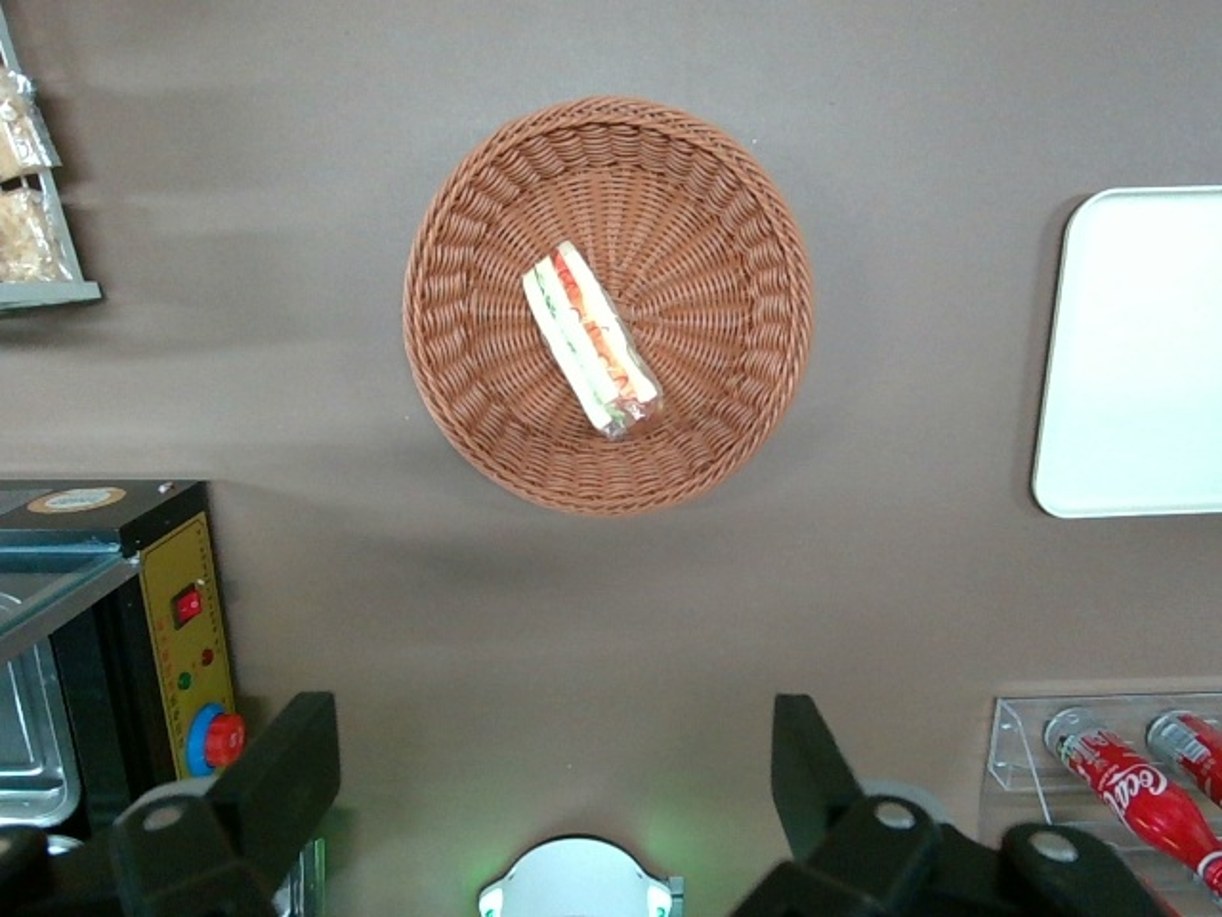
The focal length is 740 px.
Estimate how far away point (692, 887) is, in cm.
73.0
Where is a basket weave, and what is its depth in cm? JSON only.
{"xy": [680, 224], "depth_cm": 55.5}
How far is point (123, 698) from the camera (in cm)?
51.0
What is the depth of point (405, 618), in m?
0.645
